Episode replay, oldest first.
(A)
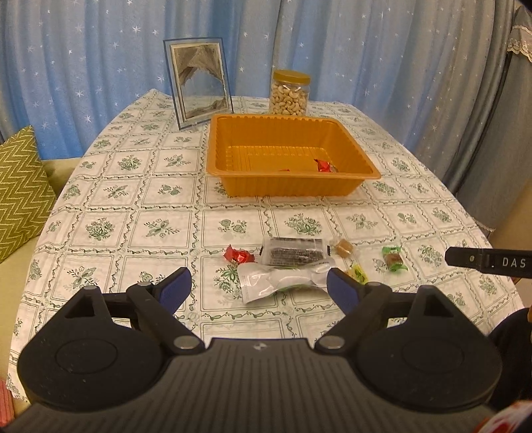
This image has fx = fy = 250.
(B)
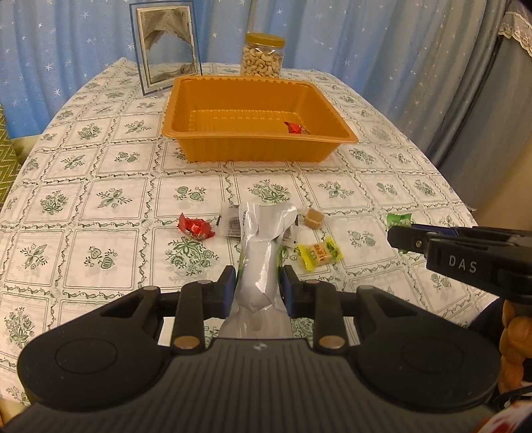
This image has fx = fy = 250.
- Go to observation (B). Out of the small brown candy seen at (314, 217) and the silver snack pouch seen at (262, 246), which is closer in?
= silver snack pouch
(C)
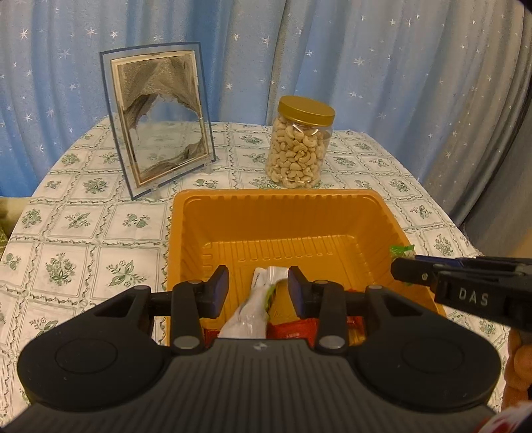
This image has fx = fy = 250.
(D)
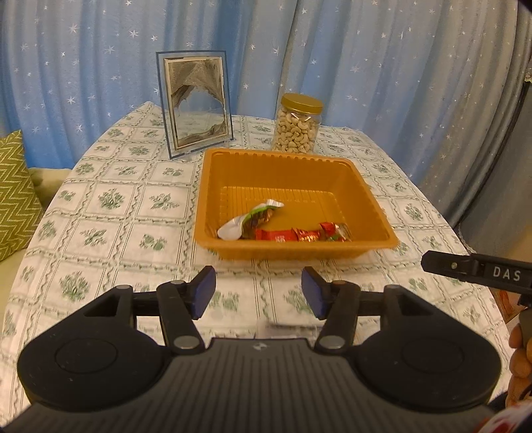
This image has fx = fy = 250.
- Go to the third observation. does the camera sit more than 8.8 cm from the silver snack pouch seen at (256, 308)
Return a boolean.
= true
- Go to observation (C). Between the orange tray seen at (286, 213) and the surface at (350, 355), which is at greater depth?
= orange tray seen at (286, 213)
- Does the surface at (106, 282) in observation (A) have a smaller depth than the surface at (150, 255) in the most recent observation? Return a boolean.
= true
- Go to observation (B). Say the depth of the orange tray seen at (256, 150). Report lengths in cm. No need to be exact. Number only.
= 33
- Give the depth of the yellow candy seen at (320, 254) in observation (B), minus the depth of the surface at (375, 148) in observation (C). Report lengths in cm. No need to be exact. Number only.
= -37
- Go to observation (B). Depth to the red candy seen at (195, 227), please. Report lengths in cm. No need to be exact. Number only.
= 24
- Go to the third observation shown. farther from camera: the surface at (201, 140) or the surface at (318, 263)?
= surface at (201, 140)
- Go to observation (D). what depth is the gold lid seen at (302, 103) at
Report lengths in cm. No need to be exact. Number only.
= 47
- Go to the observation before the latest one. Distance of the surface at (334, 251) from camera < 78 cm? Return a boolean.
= true
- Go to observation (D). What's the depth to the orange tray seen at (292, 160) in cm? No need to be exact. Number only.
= 43
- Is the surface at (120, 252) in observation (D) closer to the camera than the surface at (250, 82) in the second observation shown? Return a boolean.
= true
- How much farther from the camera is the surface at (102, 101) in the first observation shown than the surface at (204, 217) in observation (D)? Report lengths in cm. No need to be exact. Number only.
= 45
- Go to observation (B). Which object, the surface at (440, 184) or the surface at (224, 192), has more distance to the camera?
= surface at (440, 184)
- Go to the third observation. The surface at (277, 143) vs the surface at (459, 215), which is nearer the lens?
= surface at (277, 143)
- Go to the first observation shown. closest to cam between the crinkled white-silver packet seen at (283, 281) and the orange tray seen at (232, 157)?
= crinkled white-silver packet
